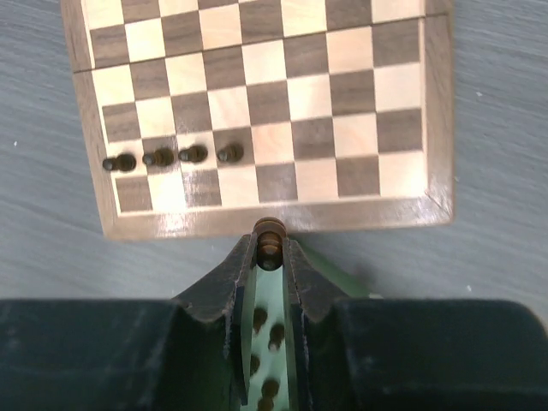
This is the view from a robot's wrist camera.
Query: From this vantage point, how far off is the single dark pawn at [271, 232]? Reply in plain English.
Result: The single dark pawn at [271, 232] has a depth from the camera of 6.0 inches.
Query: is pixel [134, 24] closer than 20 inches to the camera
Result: Yes
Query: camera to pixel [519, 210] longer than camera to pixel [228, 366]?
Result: Yes
